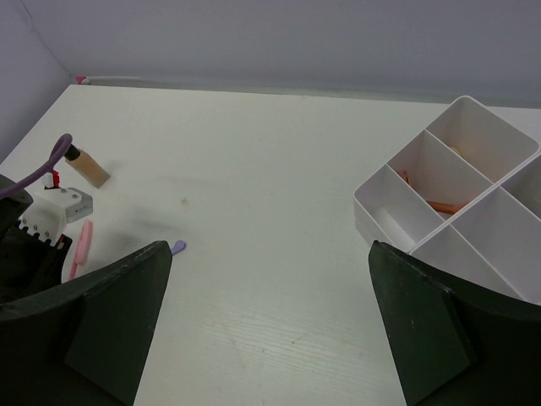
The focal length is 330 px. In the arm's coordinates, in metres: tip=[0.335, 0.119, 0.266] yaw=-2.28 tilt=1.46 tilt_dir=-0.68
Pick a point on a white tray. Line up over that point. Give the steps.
White tray: at (487, 244)
Spot straight below the gripper: (323, 355)
Gap right in the picture ~ 0.190 m
Gap up in the picture ~ 0.100 m
Picture right, in the arm's axes = (cos(yaw), sin(yaw)) = (cos(-2.28), sin(-2.28)) = (-0.651, -0.759)
Picture up, in the arm's axes = (-sin(yaw), cos(yaw)) = (0.759, -0.651)
Move = gap right * picture right + gap up * picture up = 0.190 * (-0.651, -0.759) + 0.100 * (0.759, -0.651) = (-0.048, -0.209) m
Goal = tip + move = (0.335, 0.119) + (-0.048, -0.209) = (0.287, -0.090) m
Length of the move = sqrt((-0.048)**2 + (-0.209)**2) = 0.214 m
Lined up before the move (within 0.02 m)? 0.214 >= 0.02, so no
